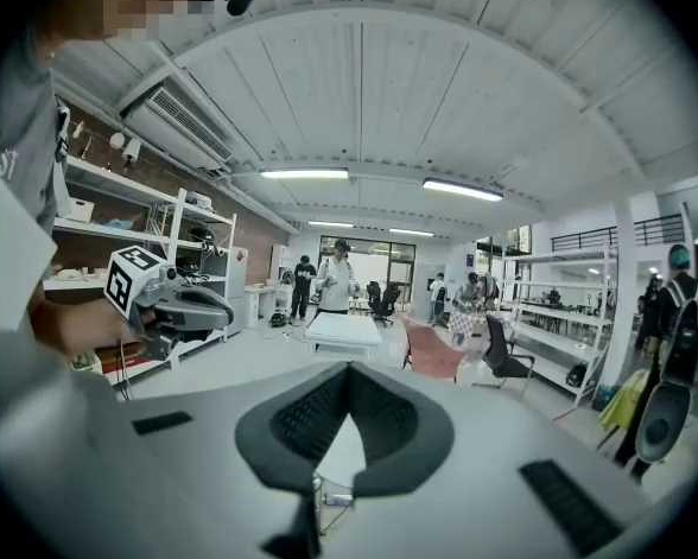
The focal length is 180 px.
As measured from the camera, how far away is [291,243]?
15.178 ft

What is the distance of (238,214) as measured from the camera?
297.4 centimetres

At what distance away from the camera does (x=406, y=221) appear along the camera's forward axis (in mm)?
3717

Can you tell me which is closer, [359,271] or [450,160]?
[450,160]

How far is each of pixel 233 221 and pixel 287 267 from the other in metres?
2.81

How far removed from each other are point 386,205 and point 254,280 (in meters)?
3.35

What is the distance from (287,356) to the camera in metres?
2.20

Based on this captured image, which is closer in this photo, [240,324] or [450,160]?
[450,160]

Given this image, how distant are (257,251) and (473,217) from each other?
487.0cm

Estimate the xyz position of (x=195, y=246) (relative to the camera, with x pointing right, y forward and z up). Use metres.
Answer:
(-1.679, 1.570, 0.353)

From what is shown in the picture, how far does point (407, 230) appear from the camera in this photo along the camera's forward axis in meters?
3.99

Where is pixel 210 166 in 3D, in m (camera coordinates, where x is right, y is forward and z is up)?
(-1.749, 1.672, 1.412)

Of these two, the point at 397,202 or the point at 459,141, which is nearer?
the point at 459,141

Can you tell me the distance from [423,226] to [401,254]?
0.92 metres

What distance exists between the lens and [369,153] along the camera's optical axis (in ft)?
6.03

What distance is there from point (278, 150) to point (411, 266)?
3.80m

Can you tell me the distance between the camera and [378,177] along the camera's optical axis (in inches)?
80.08

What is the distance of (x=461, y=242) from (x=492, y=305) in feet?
8.07

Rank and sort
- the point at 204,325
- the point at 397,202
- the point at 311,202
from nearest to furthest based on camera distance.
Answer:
the point at 204,325 → the point at 397,202 → the point at 311,202

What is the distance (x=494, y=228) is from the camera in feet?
10.39

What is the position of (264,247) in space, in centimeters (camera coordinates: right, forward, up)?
(-212.4, 416.5, 79.5)

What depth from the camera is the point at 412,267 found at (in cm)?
441.2

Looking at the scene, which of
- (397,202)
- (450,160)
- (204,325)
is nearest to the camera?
(204,325)
